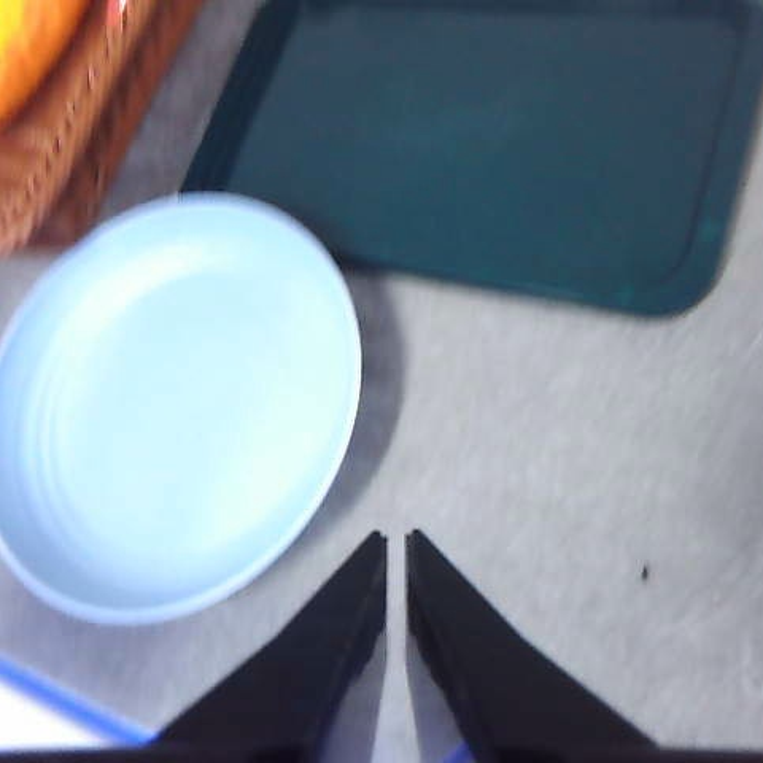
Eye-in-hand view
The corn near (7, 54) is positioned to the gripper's left.
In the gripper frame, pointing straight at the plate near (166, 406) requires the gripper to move down.
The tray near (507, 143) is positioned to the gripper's right.
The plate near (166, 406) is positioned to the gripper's left.
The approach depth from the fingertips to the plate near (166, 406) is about 0.217 m.
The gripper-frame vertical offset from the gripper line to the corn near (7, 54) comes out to 0.096 m up.
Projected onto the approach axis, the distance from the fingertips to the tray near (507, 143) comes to 0.243 m.
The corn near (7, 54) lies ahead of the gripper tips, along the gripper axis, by 0.331 m.
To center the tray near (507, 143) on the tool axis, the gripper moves 0.053 m right and 0.054 m up.
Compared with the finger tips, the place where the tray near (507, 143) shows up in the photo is higher.
